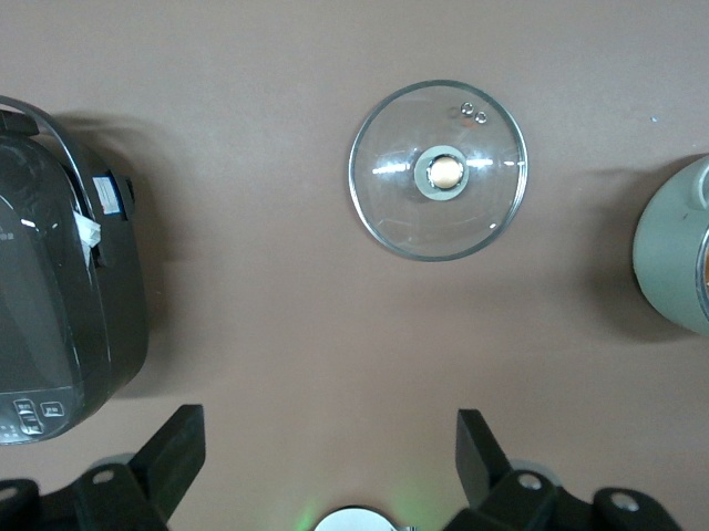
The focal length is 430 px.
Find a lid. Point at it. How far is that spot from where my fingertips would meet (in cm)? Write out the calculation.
Where the fingertips would meet: at (331, 432), depth ≈ 16.4 cm
Lid: at (439, 155), depth ≈ 53.3 cm
Forward = object depth − fingertip depth = 53.3 − 16.4 = 36.9 cm
Right of the fingertips ≈ 11.1 cm
Down from the fingertips ≈ -20.5 cm
Straight-line distance = √(forward² + right² + down²) = √(36.9² + 11.1² + (-20.5)²) = 43.6 cm
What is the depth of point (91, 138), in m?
0.581
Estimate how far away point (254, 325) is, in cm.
63.8
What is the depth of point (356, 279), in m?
0.620
